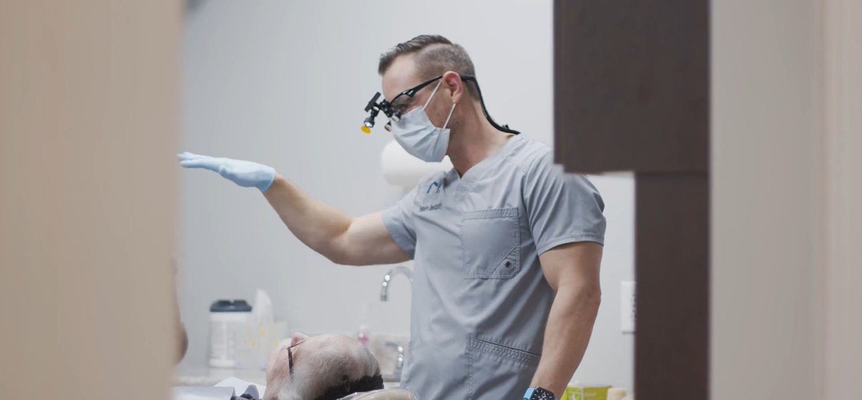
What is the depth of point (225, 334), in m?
3.180
